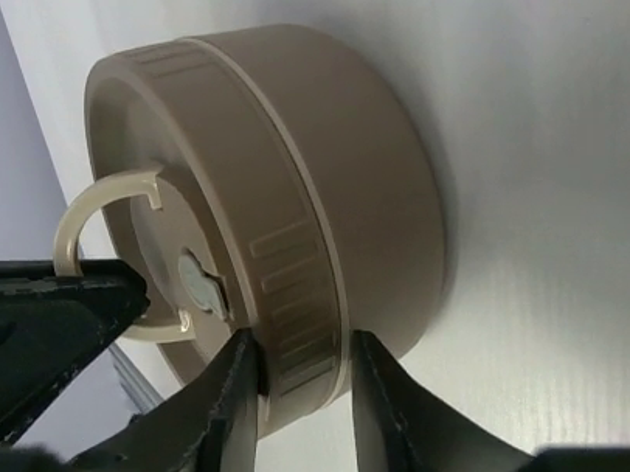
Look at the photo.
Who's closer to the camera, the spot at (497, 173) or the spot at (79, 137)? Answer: the spot at (497, 173)
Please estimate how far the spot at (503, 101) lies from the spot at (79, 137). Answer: ~43.4 centimeters
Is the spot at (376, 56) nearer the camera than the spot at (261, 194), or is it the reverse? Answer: the spot at (261, 194)
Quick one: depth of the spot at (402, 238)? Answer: ~14.9 centimeters
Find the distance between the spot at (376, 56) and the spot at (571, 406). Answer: ~10.4 centimeters
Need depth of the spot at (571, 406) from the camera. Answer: ~15.0 centimeters
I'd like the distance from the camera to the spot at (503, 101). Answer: ~13.7 centimeters
